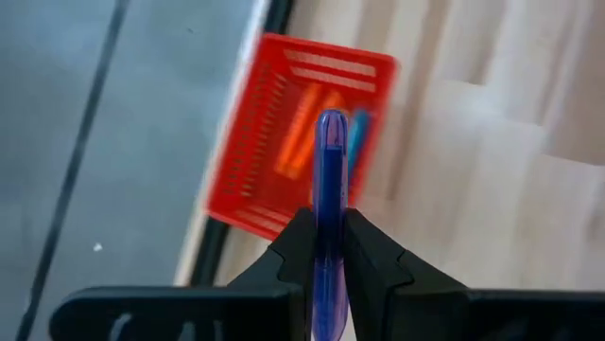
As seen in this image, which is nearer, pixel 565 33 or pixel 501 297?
pixel 501 297

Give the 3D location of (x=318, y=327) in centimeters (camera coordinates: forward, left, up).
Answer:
(9.9, -0.4, -5.0)

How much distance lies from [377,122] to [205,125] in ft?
3.85

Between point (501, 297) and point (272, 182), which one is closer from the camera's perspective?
point (501, 297)

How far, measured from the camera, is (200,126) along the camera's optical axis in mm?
1290

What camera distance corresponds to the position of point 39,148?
1547 mm

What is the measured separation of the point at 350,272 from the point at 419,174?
18.6 cm

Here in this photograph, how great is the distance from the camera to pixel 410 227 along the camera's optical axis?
0.25m

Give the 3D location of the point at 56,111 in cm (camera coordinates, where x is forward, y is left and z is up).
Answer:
(153.9, 126.1, 31.4)

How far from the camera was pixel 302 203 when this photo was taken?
0.892 ft

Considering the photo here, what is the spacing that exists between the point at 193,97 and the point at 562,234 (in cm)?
133.2

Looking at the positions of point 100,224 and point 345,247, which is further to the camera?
point 100,224

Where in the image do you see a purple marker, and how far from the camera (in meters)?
(329,205), 0.092 meters

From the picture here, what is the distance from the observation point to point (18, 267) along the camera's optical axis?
150.8 cm

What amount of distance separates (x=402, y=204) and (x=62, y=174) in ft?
5.79

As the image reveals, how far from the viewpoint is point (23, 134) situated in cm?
158.8

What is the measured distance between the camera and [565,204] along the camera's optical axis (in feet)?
0.74

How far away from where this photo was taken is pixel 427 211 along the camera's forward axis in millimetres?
251
